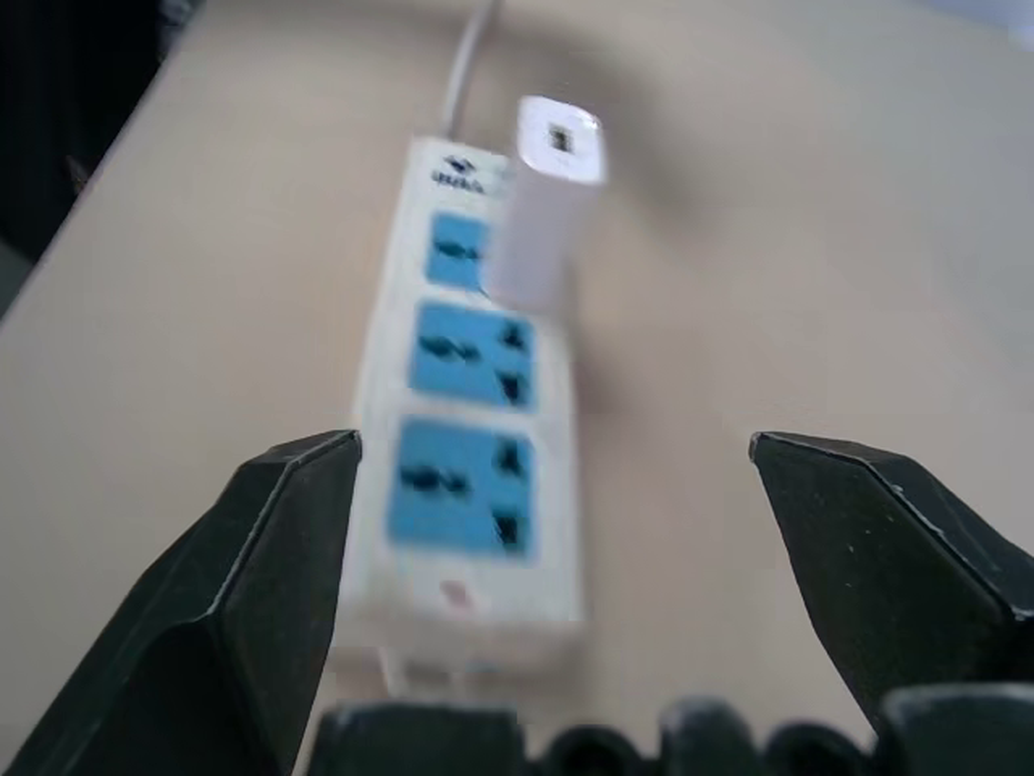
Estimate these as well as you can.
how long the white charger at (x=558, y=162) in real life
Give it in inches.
I make the white charger at (x=558, y=162) about 2in.
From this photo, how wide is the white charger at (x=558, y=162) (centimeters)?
Somewhere near 2cm.
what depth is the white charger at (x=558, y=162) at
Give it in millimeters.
167mm from the camera.
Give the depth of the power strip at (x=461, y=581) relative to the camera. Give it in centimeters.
About 14cm.
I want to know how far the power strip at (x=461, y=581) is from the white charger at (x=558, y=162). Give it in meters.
Estimated: 0.11m.
